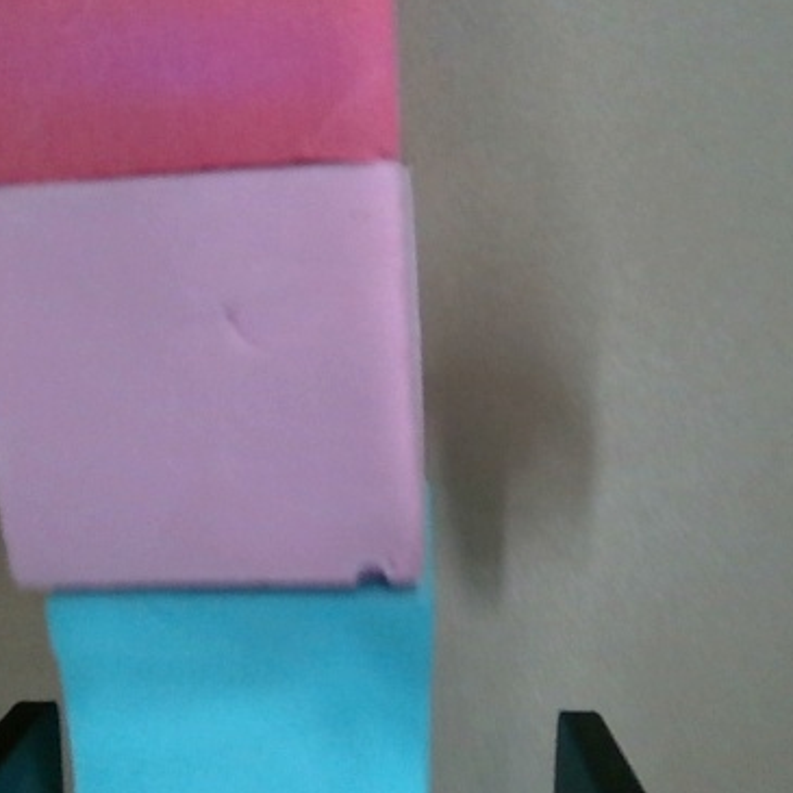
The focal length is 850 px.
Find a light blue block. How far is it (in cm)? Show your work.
Position in the image: (248, 752)
Edges: (72, 770), (429, 720)
Apparent size = √((429 − 72)² + (770 − 720)²) = 360 px
Physical size ≈ 6.0 cm
Depth = focal length × physical size / apparent size = 850 × 6.0 / 360 = 14.2 cm
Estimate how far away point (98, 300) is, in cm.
11.5
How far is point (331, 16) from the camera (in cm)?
10.3
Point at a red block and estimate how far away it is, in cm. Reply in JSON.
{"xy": [150, 35], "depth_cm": 10.5}
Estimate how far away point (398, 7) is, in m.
0.158
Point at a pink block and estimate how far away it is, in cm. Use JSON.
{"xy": [194, 394], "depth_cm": 11.8}
